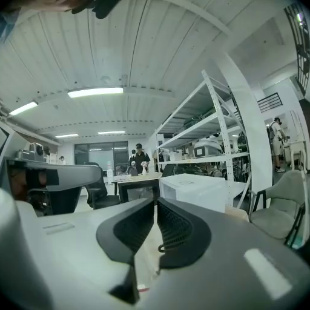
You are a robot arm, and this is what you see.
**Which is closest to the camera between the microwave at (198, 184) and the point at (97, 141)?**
Looks like the microwave at (198, 184).

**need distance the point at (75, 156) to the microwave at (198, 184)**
606.9 centimetres or so.

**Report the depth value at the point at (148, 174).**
I'd estimate 211.4 centimetres.

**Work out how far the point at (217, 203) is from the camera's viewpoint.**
40.0 centimetres or so.

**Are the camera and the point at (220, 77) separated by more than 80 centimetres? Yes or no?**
yes

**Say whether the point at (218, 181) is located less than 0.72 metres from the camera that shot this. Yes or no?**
yes

